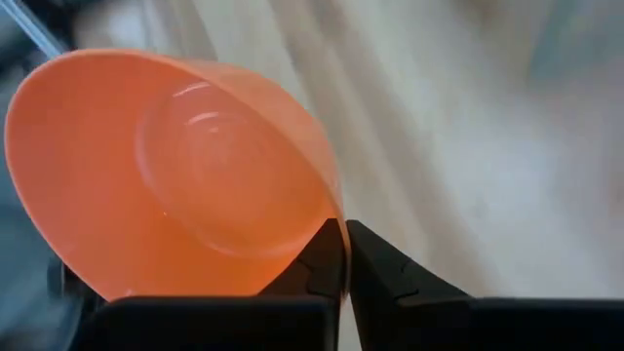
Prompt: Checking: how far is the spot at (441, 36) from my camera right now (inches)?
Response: 11.8

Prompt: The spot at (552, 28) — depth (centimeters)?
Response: 26.6

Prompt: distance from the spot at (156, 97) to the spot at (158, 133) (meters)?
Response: 0.017

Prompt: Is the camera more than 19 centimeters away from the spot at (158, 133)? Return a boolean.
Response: False

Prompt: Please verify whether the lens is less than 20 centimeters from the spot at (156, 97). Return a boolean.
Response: True

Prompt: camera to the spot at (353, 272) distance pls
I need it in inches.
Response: 3.5

